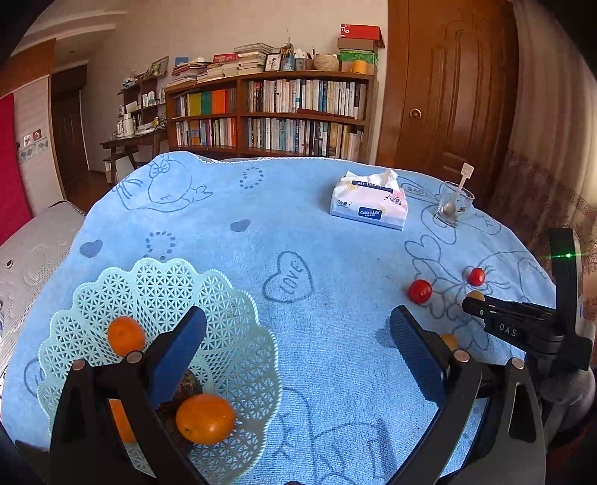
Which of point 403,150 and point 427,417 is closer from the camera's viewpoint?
point 427,417

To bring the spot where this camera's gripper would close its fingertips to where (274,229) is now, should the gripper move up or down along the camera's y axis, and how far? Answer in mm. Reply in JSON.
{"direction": "up", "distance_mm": 57}

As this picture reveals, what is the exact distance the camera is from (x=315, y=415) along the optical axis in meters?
0.145

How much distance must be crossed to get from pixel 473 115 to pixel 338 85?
84.0 cm

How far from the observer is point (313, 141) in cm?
128.2

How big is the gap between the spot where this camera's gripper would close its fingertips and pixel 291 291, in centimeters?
12.1

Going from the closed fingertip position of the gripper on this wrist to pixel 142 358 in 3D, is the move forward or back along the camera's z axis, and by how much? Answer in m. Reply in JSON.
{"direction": "back", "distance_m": 0.068}

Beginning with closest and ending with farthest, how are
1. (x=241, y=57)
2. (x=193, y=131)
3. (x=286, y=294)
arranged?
(x=286, y=294) < (x=241, y=57) < (x=193, y=131)

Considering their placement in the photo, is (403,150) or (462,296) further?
(403,150)

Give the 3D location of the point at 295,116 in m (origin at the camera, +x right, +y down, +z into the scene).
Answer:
(-0.003, -0.749, 1.201)

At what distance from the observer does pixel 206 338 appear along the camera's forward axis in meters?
0.187

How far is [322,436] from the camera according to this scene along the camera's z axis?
130mm

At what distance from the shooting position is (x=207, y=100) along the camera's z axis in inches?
55.63

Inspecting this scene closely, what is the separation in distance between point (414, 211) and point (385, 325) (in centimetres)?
28.8

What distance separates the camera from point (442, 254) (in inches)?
12.35

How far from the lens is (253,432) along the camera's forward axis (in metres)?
0.104

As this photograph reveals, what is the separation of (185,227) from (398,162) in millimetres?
1348

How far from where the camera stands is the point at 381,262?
29.5 cm

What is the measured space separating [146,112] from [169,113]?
57.6 centimetres

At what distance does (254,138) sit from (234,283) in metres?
1.408

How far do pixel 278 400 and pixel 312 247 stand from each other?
221 mm

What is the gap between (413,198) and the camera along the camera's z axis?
0.462m

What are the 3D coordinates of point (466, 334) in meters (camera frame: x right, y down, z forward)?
(0.201, 0.107, 0.200)

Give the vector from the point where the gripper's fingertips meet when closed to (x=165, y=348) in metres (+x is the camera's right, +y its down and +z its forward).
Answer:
(-0.050, 0.005, -0.059)

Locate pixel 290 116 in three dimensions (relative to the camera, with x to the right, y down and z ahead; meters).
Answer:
(-0.034, -0.758, 1.215)

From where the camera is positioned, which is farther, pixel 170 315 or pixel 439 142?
pixel 439 142

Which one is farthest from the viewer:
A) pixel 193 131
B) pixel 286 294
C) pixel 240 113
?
pixel 193 131
